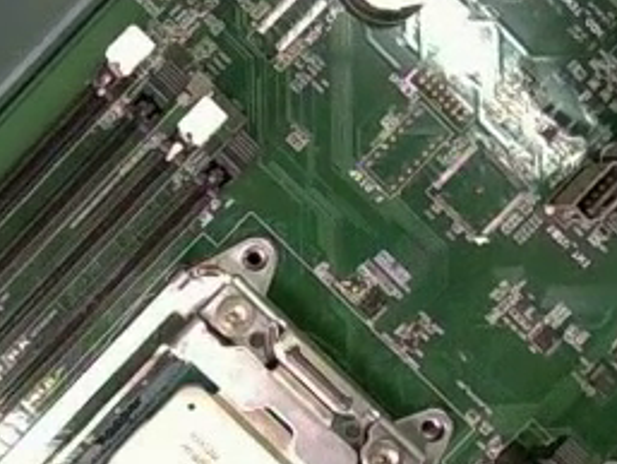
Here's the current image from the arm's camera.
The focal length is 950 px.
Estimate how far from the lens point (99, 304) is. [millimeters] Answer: 206 mm
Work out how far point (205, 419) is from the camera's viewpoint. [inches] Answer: 8.1 in
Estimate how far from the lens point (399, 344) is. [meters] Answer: 0.219 m
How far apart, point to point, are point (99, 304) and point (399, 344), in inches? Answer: 2.7 in
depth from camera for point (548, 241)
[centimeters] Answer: 22.3 cm
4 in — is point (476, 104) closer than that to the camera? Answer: no
